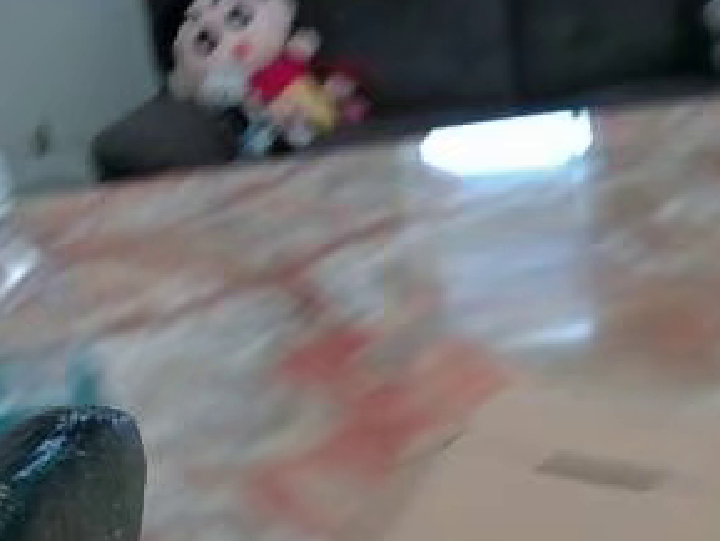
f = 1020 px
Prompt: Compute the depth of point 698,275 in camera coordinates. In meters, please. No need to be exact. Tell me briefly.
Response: Somewhere near 0.51 m.

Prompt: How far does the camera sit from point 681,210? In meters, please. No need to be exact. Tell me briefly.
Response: Point 681,210 sits about 0.60 m away.

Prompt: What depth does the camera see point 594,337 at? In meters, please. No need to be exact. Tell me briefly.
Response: Depth: 0.46 m.

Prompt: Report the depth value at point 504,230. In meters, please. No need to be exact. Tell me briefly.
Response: About 0.62 m.

